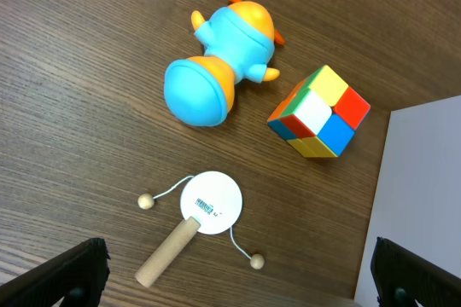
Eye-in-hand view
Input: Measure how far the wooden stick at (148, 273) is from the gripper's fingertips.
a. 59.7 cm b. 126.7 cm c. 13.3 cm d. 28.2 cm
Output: c
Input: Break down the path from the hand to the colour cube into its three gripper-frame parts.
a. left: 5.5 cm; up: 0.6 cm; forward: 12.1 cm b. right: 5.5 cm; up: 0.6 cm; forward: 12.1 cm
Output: b
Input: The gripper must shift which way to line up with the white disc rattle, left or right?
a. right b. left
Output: b
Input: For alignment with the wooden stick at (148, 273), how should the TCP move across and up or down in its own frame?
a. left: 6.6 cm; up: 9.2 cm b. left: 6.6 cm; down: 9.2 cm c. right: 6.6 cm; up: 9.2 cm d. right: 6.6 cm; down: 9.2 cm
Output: b
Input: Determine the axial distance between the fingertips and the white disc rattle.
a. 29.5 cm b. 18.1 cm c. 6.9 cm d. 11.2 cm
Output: d
